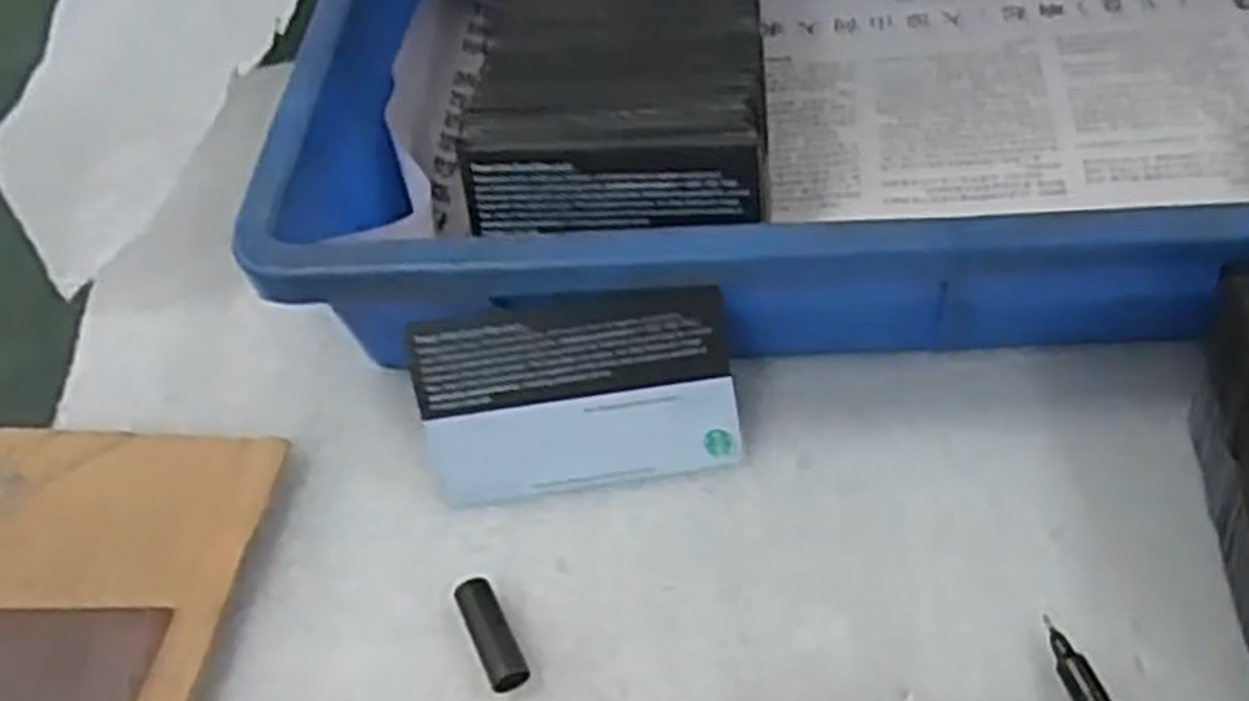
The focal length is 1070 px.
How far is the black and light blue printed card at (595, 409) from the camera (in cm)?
29.6
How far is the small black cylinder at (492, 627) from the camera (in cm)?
27.8
